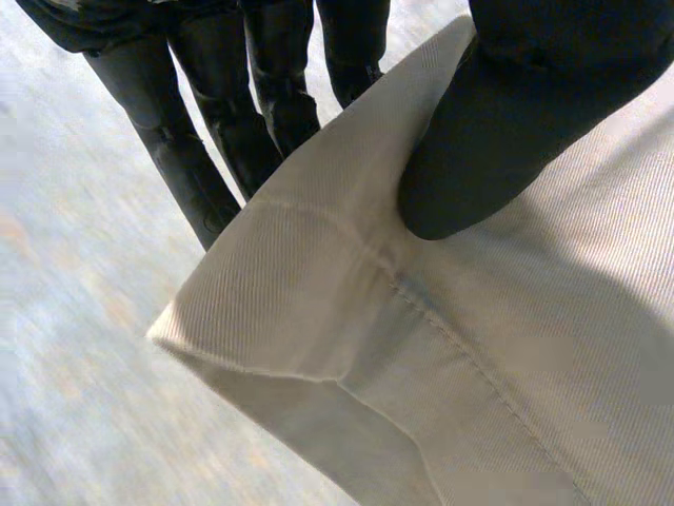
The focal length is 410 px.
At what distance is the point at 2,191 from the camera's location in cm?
49.9

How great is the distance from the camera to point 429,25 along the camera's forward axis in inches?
24.73

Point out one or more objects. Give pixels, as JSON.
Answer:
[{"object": "stitched hem", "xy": [421, 316]}]

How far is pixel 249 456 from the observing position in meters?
0.481

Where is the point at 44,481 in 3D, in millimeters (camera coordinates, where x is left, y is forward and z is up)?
(321, 449, -246)

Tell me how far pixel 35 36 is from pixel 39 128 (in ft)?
0.434

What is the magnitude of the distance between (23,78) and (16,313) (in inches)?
11.91

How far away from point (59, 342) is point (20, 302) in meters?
0.066

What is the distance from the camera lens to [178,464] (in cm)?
47.0

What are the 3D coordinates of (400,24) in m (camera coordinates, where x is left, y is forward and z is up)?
(-0.095, 0.621, 0.350)

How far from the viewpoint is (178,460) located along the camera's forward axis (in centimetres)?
47.0

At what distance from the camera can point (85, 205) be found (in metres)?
0.509

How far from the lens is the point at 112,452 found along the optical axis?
46.3 centimetres

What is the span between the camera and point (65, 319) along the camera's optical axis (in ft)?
1.580

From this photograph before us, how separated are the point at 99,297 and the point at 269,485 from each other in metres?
0.299
